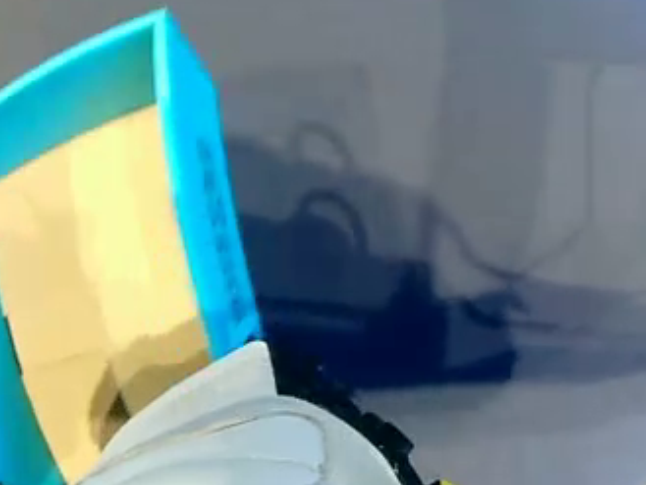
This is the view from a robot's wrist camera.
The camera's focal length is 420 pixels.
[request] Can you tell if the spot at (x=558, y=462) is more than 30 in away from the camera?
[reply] no
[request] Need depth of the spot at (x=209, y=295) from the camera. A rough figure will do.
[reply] approx. 24 cm
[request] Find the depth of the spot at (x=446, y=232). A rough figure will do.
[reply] approx. 37 cm
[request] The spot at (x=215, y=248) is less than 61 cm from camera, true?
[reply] yes
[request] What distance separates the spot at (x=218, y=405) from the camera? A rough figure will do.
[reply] approx. 11 cm
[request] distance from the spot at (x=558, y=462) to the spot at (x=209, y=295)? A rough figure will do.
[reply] approx. 43 cm
